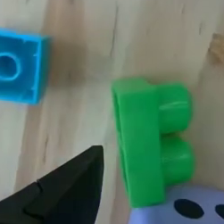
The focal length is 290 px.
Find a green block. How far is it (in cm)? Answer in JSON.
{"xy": [148, 149], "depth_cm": 14.1}
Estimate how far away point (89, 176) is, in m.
0.085
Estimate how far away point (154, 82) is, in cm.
16.4
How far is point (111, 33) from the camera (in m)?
0.154
